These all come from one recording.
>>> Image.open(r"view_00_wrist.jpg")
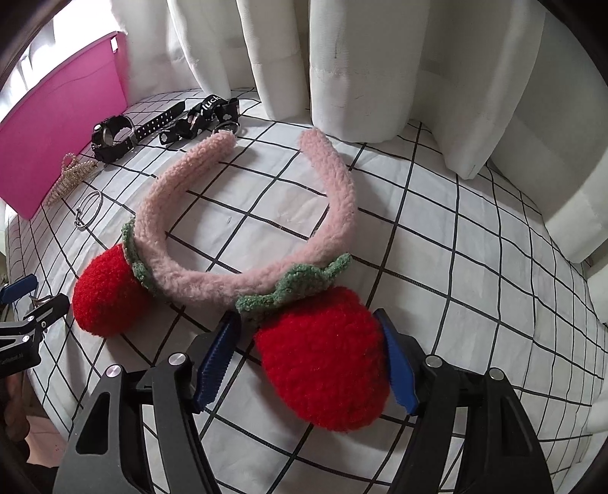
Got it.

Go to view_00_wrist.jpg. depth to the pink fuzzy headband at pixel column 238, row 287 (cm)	9.8
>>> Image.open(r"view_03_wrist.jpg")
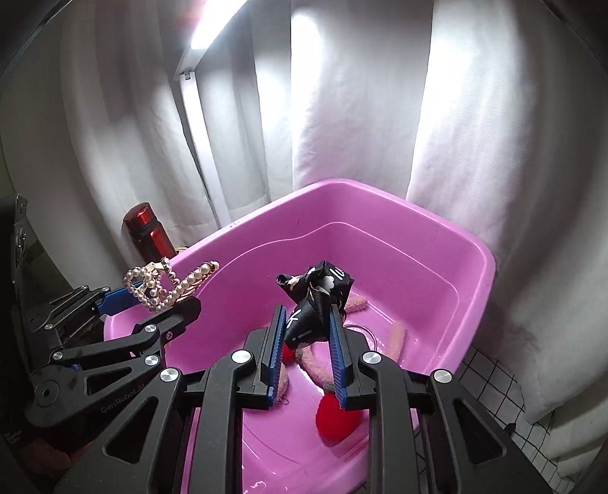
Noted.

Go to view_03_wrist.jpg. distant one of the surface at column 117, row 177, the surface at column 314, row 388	surface at column 117, row 177
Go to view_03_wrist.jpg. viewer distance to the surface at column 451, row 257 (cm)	22.8
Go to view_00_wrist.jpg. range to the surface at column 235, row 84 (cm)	26.8
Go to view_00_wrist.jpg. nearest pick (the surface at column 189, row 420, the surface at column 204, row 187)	surface at column 189, row 420
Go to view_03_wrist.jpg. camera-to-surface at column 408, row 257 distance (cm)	28.2
